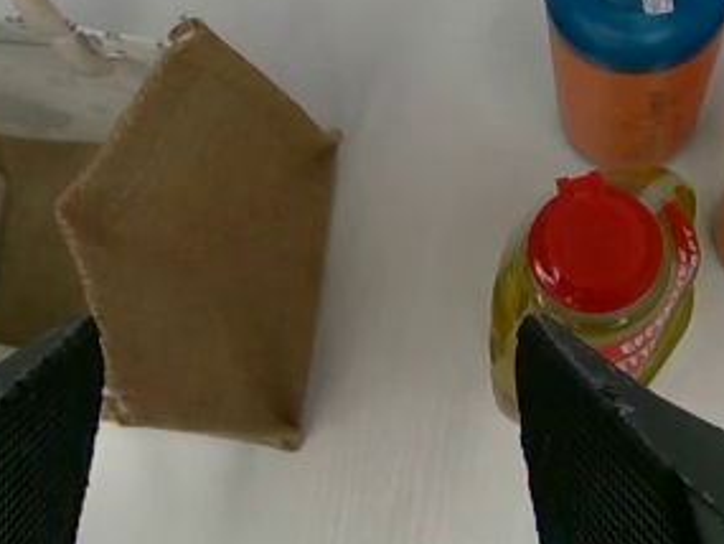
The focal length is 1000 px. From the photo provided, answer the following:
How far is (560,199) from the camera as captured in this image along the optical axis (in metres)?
0.219

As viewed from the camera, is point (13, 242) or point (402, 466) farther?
point (13, 242)

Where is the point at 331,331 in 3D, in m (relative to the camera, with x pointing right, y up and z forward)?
(-0.014, -0.025, 0.433)

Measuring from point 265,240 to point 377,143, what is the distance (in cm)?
7.7

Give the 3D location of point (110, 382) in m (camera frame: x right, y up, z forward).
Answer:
(-0.072, -0.031, 0.284)

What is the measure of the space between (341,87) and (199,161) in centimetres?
13.8

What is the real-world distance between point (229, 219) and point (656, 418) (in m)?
0.277

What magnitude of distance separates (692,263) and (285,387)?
198 mm

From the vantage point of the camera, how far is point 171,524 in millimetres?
437

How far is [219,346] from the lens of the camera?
0.362 m

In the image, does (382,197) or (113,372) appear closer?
(113,372)

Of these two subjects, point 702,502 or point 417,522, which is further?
point 417,522

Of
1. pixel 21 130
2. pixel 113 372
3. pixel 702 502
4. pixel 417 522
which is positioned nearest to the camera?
pixel 702 502

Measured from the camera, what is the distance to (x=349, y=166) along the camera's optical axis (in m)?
0.442

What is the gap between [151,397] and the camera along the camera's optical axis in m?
0.303

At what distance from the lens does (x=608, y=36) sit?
11.15 inches

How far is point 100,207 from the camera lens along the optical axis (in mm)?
297

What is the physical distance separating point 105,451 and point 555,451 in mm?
355

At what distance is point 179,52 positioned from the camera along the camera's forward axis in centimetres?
29.1

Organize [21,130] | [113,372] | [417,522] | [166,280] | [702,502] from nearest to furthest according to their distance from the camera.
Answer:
[702,502]
[113,372]
[166,280]
[417,522]
[21,130]

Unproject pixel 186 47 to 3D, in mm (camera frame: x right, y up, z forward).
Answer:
(-53, 67, 293)

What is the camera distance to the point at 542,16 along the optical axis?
1.415 feet

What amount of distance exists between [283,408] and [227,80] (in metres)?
0.154
